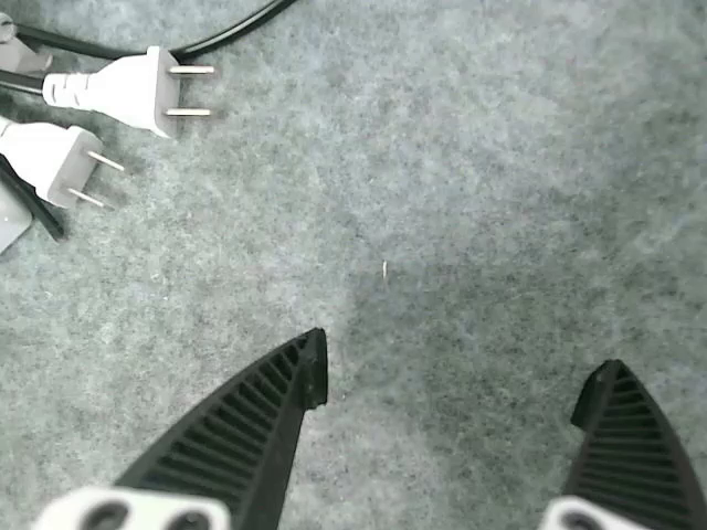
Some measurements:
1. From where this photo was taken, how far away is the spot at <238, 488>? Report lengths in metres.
Roughly 0.082 metres.
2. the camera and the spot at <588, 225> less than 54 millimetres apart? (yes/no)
No
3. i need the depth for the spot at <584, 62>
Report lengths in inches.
It's roughly 5.0 inches from the lens.
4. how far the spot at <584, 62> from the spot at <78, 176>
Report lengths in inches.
I get 5.8 inches.
